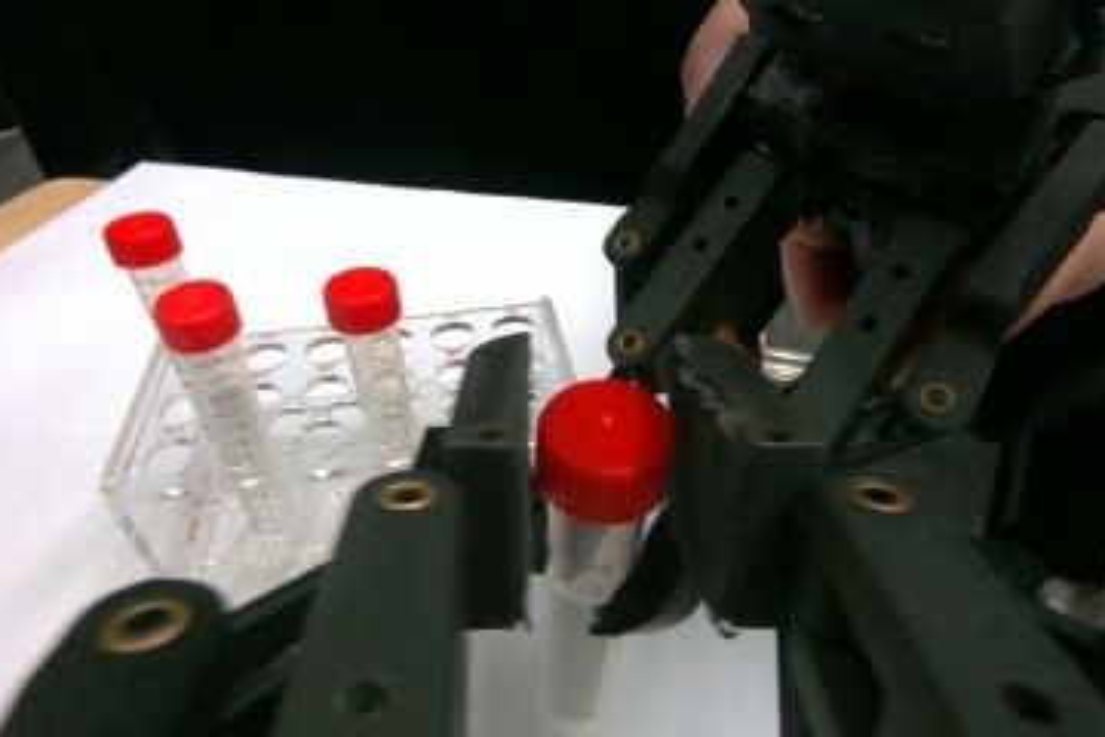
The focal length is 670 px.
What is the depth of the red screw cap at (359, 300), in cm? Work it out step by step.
Actual span ≈ 1.9 cm
Edge pixels: (326, 300), (397, 300)
Apparent span = 397 − 326 = 71 px
Distance = focal length × actual span ÷ apparent span = 670 × 1.9 ÷ 71 = 17.9 cm
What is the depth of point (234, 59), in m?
1.106
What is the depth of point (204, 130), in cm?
122.9
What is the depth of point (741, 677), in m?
0.230
